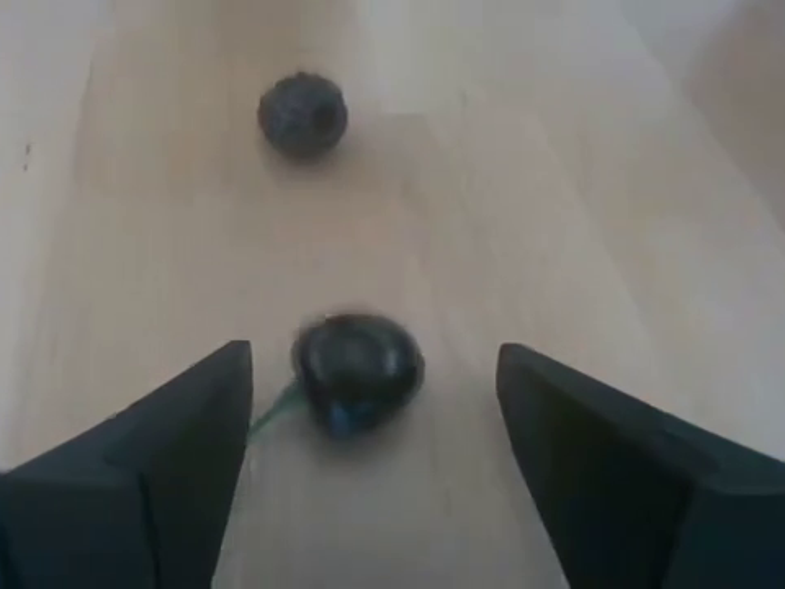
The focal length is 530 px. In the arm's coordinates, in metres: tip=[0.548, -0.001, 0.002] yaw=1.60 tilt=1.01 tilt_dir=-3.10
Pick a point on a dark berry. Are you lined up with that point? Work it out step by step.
Dark berry: at (358, 372)
Going straight down, the gripper lands at: (373, 381)
Offset right in the picture ≈ -0.004 m
Offset up in the picture ≈ -0.006 m
Picture right, in the arm's axes = (cos(yaw), sin(yaw)) = (cos(1.60), sin(1.60)) = (-0.029, 1.000)
Picture up, in the arm's axes = (-sin(yaw), cos(yaw)) = (-1.000, -0.029)
Move = offset right * picture right + offset up * picture up = -0.004 * (-0.029, 1.000) + (-0.006) * (-1.000, -0.029) = (0.006, -0.004) m
Target = tip + move = (0.548, -0.001) + (0.006, -0.004) = (0.554, -0.005) m
Length of the move = sqrt(0.006^2 + (-0.004)^2) = 0.007 m
Lined up (within 0.02 m)? 0.007 < 0.02, so yes
